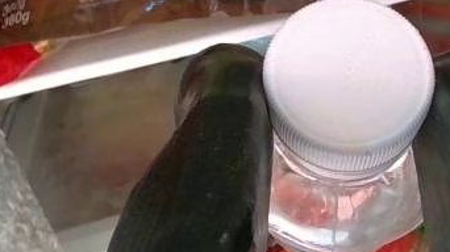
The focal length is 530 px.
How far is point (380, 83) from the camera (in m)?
0.088
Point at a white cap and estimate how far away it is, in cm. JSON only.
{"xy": [348, 64], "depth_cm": 8.9}
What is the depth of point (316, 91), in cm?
8.7
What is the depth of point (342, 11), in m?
0.094
